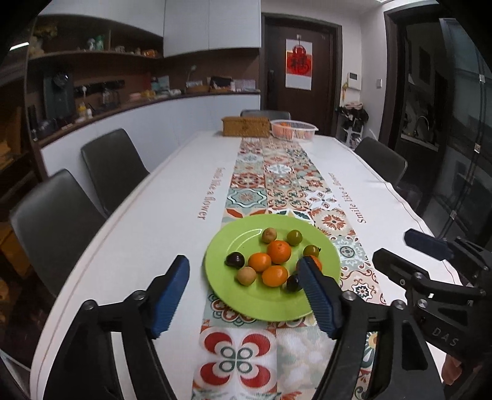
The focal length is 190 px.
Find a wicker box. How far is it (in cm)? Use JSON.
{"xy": [245, 126], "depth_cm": 93.2}
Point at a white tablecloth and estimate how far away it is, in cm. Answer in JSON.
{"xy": [138, 215], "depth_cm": 40.8}
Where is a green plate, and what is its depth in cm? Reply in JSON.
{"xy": [246, 302], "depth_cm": 22.9}
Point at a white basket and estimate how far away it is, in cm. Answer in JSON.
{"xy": [293, 129], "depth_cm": 86.3}
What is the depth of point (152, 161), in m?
1.358
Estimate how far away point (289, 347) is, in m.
0.187
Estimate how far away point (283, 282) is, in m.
0.252
